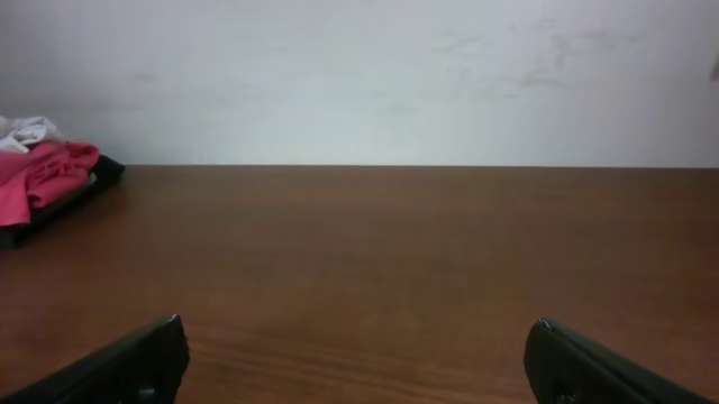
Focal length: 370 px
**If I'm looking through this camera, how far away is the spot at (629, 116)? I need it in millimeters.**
It's roughly 524 mm from the lens.

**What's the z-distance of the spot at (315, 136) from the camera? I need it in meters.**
It's roughly 0.641 m from the lens.

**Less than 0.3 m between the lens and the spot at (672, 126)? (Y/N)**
N

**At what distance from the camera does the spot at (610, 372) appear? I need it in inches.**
Approximately 2.6 in.

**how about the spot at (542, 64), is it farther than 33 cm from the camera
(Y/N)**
Y

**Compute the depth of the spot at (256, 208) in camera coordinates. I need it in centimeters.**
It's about 54.1 cm away.

